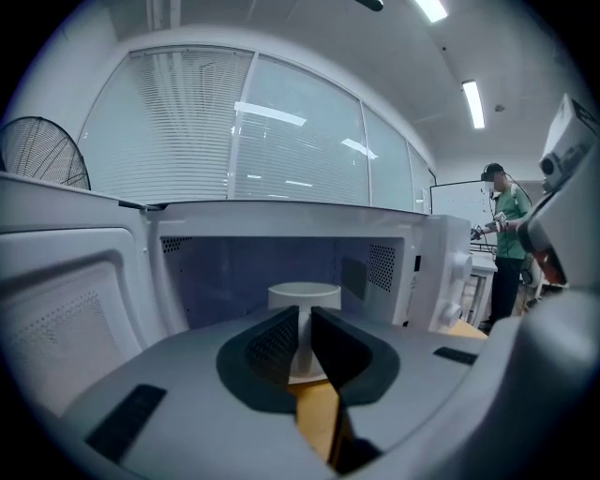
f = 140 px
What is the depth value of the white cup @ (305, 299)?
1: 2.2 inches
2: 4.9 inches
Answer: 2
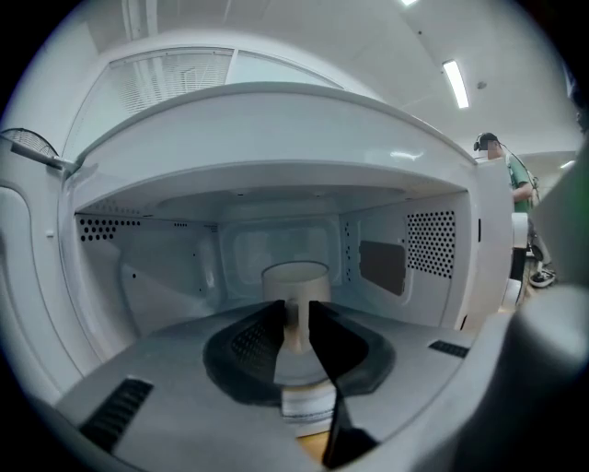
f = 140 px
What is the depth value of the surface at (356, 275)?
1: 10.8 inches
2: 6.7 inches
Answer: 1
